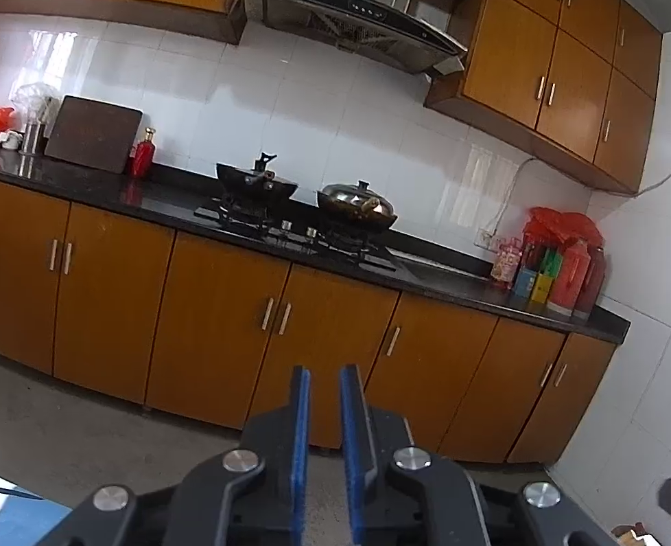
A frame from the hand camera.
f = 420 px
Query: Check which of the point at column 602, row 194 and the point at column 177, row 424 is farther from the camera.
a) the point at column 177, row 424
b) the point at column 602, row 194
Result: b
Query: The point at column 573, row 285 is how far from the point at column 660, row 151?
a) 0.86 metres
b) 0.59 metres
c) 1.89 metres
d) 1.28 metres
Result: a
Query: Determine the distance from the point at column 58, row 192 to the point at column 602, row 194.
a) 1.18 metres
b) 2.55 metres
Result: b
Query: Next, the distance between the point at column 440, row 100 and the point at column 177, row 424.
a) 1.71 metres
b) 7.41 metres
c) 3.56 metres
d) 15.45 metres
Result: a
Query: Check if the point at column 440, row 100 is closer to camera than the point at column 58, row 192.
a) Yes
b) No
Result: b
